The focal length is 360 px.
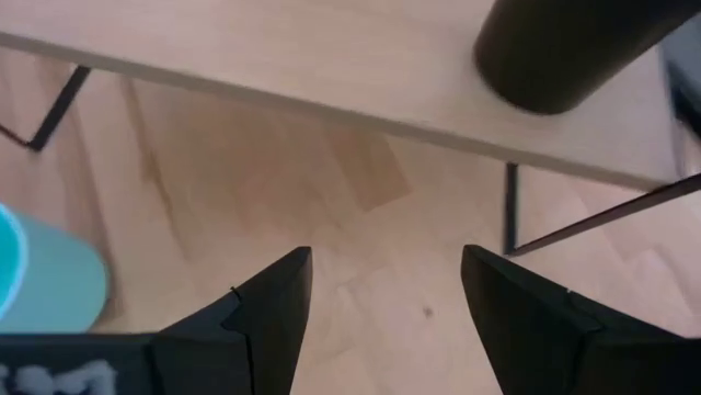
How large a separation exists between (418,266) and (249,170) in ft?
0.528

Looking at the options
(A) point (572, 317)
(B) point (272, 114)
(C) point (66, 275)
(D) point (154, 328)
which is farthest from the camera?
(B) point (272, 114)

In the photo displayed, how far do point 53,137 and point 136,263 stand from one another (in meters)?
0.136

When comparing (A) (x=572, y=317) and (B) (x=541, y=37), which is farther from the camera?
(B) (x=541, y=37)

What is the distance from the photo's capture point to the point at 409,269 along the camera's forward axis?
0.922ft

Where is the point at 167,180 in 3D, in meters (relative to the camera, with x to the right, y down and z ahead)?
(-0.151, -0.017, 0.288)

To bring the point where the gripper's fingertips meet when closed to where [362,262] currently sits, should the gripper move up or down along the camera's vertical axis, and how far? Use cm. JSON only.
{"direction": "down", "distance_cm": 3.0}

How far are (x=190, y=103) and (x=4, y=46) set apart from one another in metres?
0.157

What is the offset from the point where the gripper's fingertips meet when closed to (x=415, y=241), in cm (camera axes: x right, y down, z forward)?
(4.1, 1.5, 18.1)

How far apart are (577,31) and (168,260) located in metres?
0.281

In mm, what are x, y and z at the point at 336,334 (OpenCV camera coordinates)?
(-11, 97, 259)

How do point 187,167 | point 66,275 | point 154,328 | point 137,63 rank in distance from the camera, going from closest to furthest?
point 137,63, point 66,275, point 154,328, point 187,167

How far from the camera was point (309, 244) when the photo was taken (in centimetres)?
28.1

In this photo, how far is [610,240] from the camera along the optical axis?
308mm

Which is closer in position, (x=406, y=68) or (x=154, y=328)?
(x=406, y=68)

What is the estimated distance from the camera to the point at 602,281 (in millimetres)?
293

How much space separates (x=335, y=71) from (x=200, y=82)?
60mm

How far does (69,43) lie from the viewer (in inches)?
6.05

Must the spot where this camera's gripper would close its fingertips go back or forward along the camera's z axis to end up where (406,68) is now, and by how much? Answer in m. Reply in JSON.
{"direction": "forward", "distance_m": 0.057}

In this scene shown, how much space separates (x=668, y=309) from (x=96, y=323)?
0.443 metres

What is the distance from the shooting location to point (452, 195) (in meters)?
0.308

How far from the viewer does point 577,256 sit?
30.0 cm

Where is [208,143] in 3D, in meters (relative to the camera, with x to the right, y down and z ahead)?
(-0.124, -0.050, 0.304)

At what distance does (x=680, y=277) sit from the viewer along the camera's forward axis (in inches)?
11.88

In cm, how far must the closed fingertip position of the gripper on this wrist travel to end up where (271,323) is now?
4.9

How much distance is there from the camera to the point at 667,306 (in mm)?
291

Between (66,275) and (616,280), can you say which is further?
(616,280)
